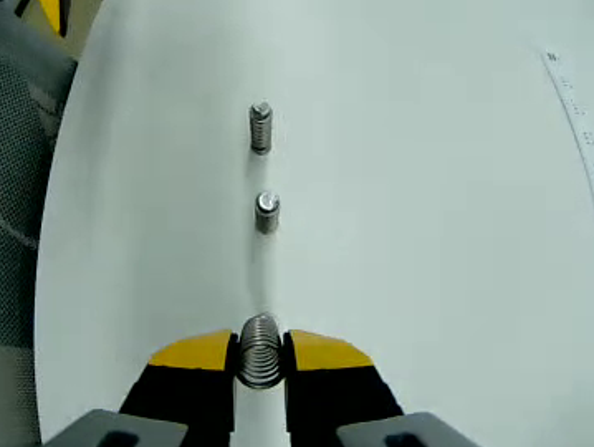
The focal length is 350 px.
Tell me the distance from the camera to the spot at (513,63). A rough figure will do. ~34 cm.
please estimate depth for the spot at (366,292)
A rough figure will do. ~26 cm.
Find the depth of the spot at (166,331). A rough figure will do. ~24 cm.
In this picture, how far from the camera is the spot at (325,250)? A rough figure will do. ~26 cm.
